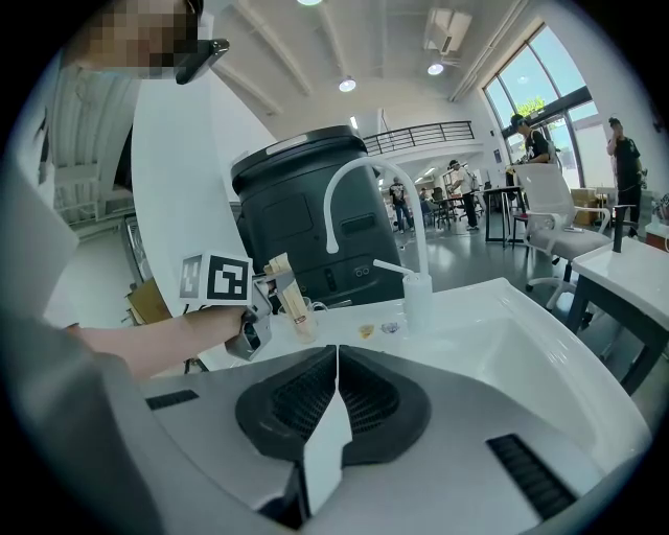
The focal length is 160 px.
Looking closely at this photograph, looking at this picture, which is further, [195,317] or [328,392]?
[195,317]

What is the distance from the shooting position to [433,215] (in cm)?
370.1

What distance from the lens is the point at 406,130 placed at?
149.45 inches

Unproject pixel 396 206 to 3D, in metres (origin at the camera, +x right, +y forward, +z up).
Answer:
(1.534, 3.882, 1.597)

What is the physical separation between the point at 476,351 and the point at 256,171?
74.3 cm

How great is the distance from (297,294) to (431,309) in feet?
0.902

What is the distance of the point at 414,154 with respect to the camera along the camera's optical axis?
3.975 metres

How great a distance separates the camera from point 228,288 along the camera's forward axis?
0.161 metres

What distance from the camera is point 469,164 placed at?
362.4 cm

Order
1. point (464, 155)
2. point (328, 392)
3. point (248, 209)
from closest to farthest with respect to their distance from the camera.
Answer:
point (328, 392) → point (248, 209) → point (464, 155)

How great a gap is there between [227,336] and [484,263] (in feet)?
8.236

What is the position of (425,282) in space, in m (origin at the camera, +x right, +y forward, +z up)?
(0.162, 0.270, -0.029)

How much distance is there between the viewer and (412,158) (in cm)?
402.5

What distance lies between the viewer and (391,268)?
0.276m

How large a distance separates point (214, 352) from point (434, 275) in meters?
2.156

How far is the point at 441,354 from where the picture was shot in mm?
252

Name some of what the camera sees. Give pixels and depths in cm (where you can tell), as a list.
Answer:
- clear cup (303, 324)
- white tap (420, 230): 24.5 cm

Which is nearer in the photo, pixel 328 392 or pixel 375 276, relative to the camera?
pixel 328 392
